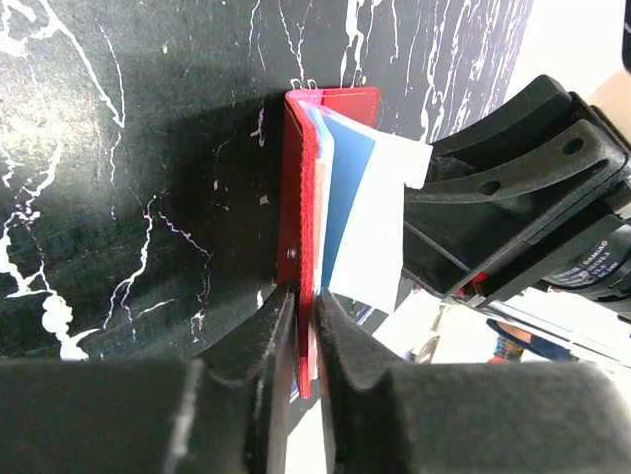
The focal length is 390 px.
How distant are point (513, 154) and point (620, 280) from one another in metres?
0.082

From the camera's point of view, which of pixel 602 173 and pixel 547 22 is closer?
pixel 602 173

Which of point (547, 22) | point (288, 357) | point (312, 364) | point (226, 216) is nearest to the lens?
point (288, 357)

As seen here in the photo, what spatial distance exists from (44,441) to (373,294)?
0.132 m

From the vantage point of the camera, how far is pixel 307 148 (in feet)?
0.369

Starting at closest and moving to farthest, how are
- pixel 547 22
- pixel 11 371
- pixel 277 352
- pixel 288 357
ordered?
pixel 11 371
pixel 277 352
pixel 288 357
pixel 547 22

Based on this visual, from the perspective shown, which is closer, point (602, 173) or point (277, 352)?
point (277, 352)

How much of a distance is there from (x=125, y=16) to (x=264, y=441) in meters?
0.111

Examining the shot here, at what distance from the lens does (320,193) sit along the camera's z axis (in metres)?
0.116

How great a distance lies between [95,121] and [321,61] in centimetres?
11.3

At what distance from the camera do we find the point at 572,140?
0.505 feet

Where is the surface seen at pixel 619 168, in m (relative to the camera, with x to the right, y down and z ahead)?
(0.113, -0.025, 0.145)

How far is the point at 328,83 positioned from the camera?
0.197 metres

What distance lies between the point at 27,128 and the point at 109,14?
3.6 cm

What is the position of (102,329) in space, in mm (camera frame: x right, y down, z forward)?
(-73, 32, 133)

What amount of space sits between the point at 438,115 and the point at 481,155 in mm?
197

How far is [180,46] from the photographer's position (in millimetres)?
121

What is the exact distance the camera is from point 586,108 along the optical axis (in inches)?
6.65

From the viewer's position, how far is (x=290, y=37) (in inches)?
6.37

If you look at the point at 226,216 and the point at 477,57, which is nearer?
the point at 226,216

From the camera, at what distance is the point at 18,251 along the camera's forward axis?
0.333 feet

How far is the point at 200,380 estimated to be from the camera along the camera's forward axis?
0.040m

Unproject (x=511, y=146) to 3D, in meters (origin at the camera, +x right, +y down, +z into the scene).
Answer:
(0.092, -0.042, 0.184)
